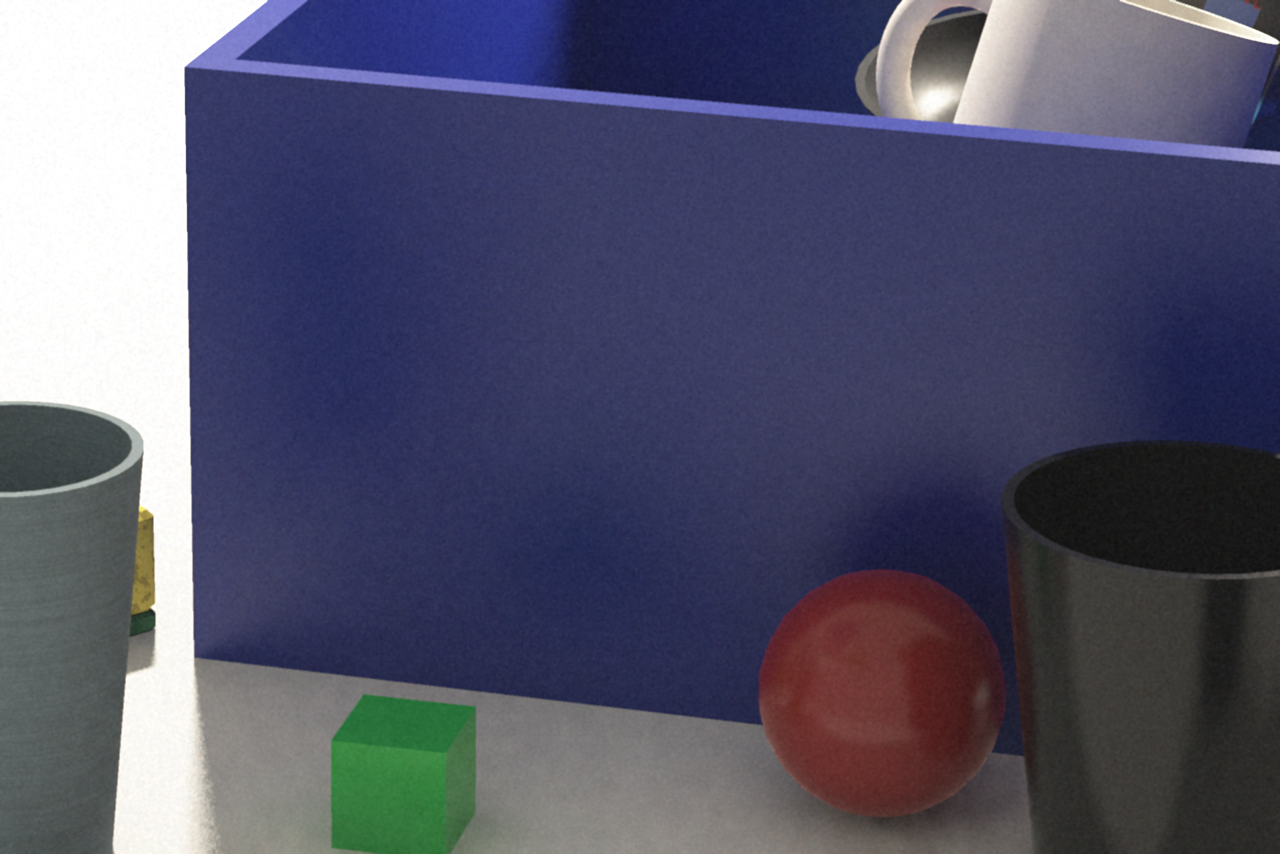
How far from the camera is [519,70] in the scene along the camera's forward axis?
1.532 meters

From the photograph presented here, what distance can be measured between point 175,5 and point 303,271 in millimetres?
702

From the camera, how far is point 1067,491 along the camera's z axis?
45.59 inches

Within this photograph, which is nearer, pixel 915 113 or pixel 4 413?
pixel 4 413

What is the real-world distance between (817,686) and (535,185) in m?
0.155

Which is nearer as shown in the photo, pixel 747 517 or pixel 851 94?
pixel 747 517

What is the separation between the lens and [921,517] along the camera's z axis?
1.229 m

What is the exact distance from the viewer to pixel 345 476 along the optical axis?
126.6cm

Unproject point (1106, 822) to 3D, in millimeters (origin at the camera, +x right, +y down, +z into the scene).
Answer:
(112, 95, 1120)

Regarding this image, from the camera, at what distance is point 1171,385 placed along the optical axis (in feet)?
3.935

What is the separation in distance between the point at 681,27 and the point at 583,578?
0.398 meters

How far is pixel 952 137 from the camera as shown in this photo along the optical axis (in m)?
1.191

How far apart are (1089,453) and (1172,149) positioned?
0.083 meters

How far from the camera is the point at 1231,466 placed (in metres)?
1.164

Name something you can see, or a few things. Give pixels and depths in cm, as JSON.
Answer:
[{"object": "block", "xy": [403, 776], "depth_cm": 117.3}]

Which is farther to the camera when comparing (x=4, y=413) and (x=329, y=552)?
(x=329, y=552)

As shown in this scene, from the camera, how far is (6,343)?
153.8 cm

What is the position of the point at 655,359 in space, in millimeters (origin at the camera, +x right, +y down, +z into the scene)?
(4, -18, 1232)
